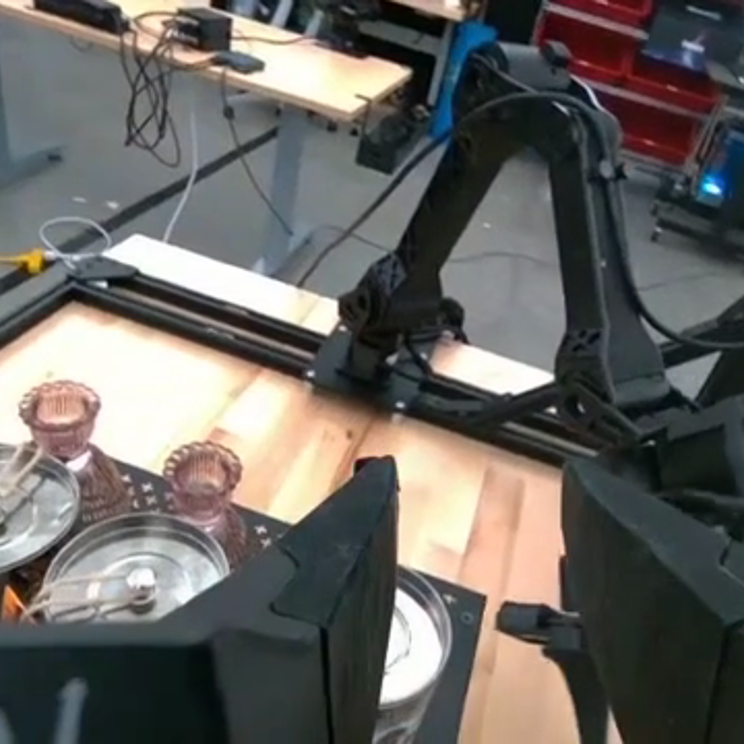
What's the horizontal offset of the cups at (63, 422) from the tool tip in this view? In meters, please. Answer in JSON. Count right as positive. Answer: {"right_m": -0.193}
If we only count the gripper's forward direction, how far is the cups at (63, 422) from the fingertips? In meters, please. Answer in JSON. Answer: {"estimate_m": 0.213}
